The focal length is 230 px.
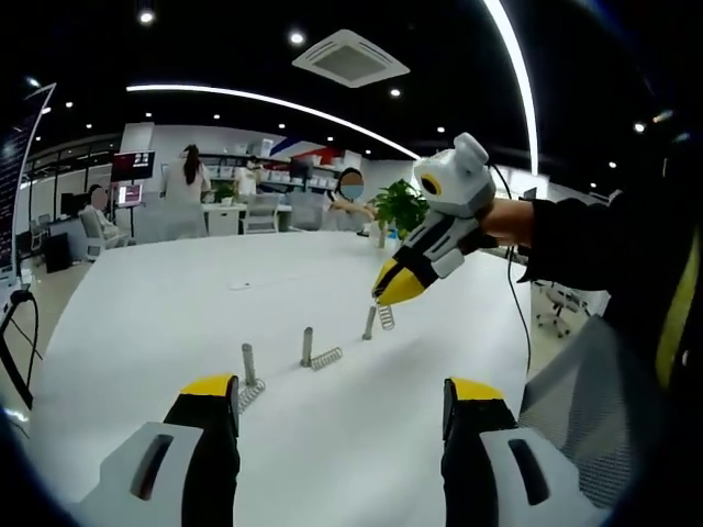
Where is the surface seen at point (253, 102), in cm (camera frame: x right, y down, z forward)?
(-205.5, -372.7, 378.0)

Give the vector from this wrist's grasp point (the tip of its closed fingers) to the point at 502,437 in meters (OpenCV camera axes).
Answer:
(0.050, -0.002, -0.065)

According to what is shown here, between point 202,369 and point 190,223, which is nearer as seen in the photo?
point 202,369

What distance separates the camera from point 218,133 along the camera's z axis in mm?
4264

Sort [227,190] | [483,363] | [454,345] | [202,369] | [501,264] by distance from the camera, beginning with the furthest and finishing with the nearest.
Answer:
[227,190] → [501,264] → [454,345] → [483,363] → [202,369]

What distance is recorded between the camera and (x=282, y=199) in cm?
328.9

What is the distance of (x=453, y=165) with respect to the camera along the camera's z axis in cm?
19.2

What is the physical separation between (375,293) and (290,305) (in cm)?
25.5

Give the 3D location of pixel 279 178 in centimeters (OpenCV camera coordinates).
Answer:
(-159.6, -223.1, 502.8)

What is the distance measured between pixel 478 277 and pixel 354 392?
849 millimetres

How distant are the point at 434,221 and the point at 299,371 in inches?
10.04

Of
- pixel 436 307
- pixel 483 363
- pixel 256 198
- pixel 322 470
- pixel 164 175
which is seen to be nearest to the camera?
pixel 322 470

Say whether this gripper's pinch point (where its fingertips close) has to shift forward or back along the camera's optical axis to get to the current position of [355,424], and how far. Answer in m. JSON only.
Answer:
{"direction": "forward", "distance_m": 0.096}

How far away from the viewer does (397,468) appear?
15.8 cm

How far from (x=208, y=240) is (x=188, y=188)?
1493 mm

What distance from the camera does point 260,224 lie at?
301.4cm

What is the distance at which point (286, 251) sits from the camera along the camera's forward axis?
86.5 centimetres

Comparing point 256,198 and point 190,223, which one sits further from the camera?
point 256,198

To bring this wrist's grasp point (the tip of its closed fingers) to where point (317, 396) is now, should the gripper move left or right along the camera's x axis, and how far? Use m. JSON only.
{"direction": "left", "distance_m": 0.038}

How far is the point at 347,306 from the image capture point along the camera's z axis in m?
0.491

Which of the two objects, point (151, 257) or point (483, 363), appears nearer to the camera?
point (483, 363)

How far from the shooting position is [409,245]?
0.860 feet

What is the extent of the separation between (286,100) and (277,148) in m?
2.388

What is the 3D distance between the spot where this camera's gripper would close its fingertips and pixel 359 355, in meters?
0.230

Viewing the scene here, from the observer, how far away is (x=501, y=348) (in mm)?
372

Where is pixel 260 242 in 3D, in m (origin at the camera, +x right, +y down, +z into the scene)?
(-0.383, -0.136, 0.979)

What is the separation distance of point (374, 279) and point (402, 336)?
30.6cm
